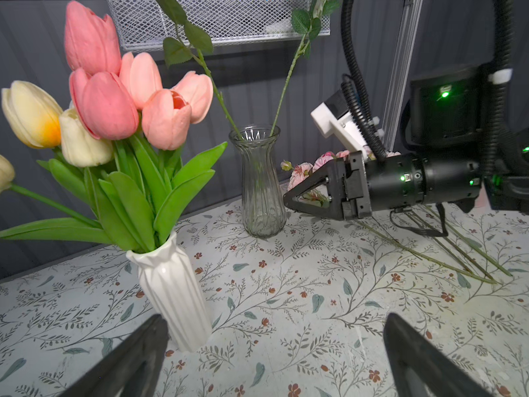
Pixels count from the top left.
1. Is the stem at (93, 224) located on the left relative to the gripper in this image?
yes
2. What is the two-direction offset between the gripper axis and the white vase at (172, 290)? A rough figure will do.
11cm to the left / 11cm down
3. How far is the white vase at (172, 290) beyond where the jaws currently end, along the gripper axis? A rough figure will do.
12cm
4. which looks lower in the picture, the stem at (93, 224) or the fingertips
the fingertips
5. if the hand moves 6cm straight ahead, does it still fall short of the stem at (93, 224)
yes
